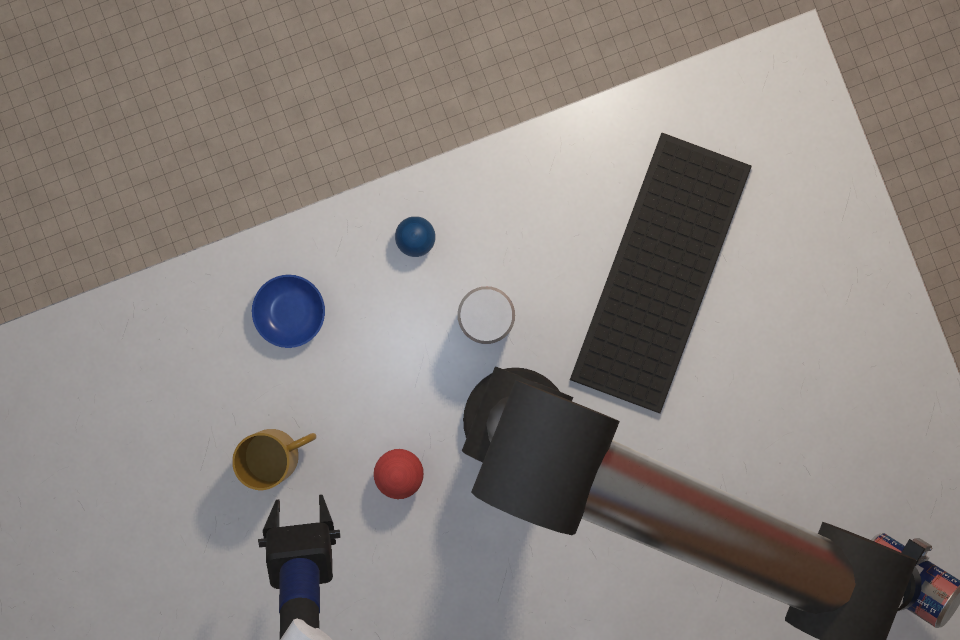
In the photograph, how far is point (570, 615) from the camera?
5.794 ft

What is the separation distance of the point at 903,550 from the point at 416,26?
5.195ft

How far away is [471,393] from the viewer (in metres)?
1.74

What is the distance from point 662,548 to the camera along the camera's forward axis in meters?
1.30

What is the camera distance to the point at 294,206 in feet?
8.91

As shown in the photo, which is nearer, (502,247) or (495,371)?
(495,371)

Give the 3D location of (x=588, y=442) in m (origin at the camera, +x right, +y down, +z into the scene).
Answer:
(0.101, 0.114, 1.210)

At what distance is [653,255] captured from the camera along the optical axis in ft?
5.78

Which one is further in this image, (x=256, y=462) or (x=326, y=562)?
(x=256, y=462)

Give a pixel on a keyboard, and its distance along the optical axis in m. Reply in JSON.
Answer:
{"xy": [660, 272], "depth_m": 1.761}

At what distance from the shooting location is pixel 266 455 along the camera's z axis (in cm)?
176.7

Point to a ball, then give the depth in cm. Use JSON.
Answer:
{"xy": [415, 236], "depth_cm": 172.1}

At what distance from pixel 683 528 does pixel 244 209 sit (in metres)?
1.65

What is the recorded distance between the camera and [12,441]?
1771 mm

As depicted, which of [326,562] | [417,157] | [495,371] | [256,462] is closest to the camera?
[326,562]

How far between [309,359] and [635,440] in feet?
1.50

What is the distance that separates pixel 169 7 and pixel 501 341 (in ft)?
4.44

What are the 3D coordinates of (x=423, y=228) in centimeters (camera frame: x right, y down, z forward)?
(-7.5, -12.1, 172.6)

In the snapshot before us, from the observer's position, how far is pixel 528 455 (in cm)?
120.5
